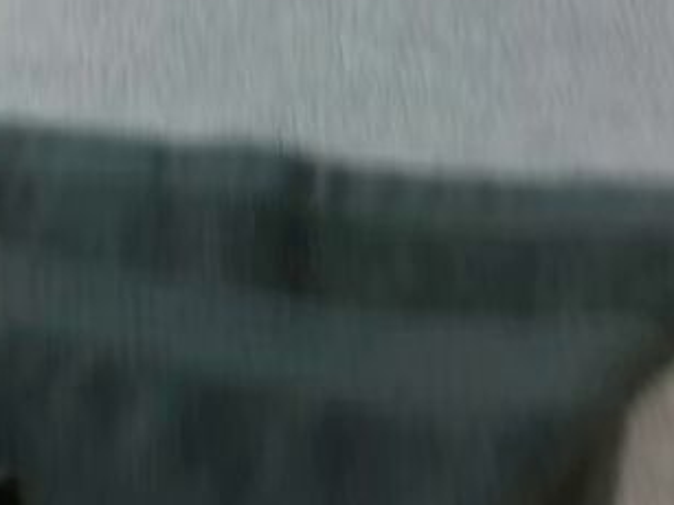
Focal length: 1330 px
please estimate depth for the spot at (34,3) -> 461 millimetres
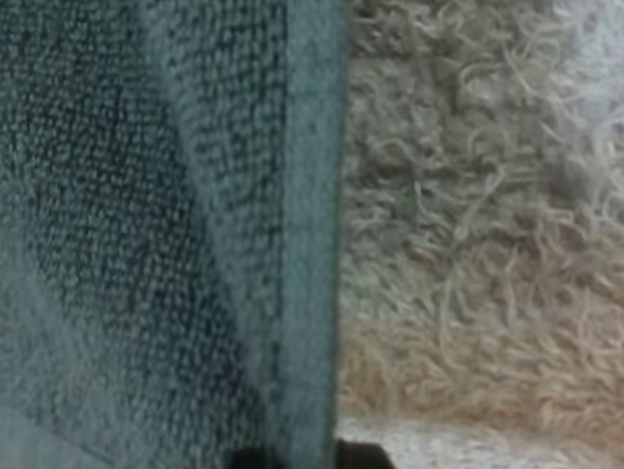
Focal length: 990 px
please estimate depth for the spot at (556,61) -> 142 millimetres
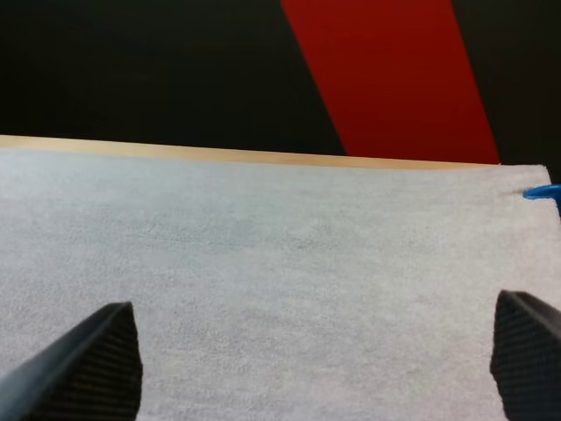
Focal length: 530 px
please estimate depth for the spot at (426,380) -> 458 millimetres
